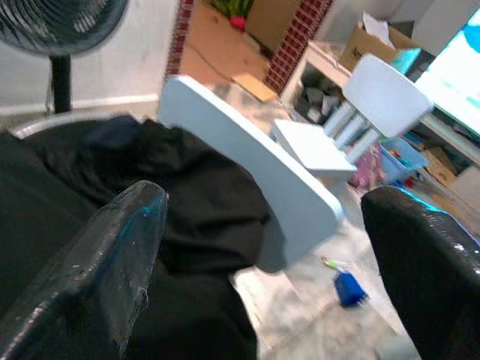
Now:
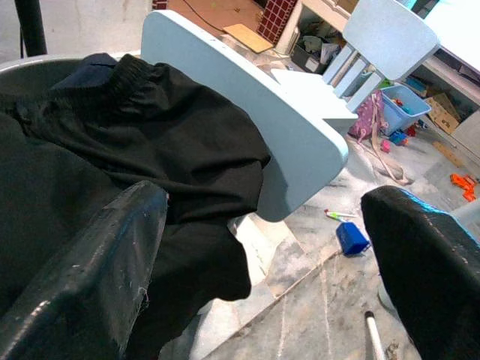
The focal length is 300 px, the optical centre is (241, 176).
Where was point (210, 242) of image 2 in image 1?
[211, 296]
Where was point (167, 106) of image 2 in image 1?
[178, 166]
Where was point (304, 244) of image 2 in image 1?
[301, 292]
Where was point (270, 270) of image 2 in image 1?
[266, 318]
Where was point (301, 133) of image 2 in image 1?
[299, 193]
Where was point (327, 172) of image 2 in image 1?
[322, 231]
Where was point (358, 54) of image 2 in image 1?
[356, 110]
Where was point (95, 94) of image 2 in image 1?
[116, 152]
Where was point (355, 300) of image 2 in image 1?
[352, 355]
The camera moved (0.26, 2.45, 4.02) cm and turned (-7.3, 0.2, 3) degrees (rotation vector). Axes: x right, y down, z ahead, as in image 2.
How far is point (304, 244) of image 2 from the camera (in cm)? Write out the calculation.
In image 1: (301, 292)
Lens distortion: small
With the camera's turn undone = (301, 292) rotated by (7.3, -0.2, -3) degrees = (302, 247)
Parallax in y = 247 - 244 = 3 px, too small to triangulate
Depth by eye ~ 112.3 cm
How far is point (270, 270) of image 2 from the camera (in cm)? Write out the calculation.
In image 1: (266, 318)
Lens distortion: small
With the camera's turn undone = (266, 318) rotated by (7.3, -0.2, -3) degrees = (270, 272)
Parallax in y = 272 - 270 = 2 px, too small to triangulate
Depth by eye ~ 101.2 cm
